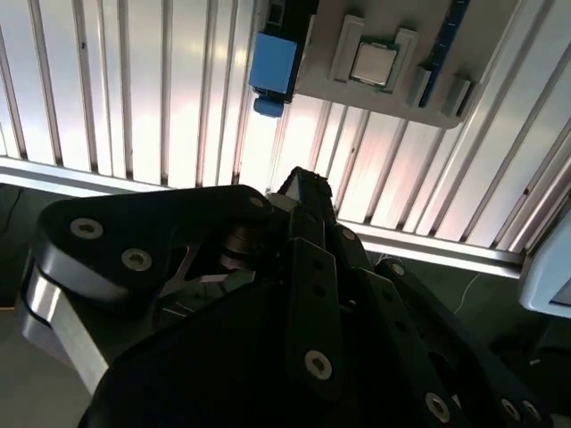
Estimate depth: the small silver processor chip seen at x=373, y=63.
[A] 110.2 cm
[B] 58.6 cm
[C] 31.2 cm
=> C
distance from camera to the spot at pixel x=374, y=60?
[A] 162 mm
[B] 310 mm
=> B
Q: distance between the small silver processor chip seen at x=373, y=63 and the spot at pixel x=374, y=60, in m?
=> 0.003 m.
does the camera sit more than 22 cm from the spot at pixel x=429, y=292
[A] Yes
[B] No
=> B
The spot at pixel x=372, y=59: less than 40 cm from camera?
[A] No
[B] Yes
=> B
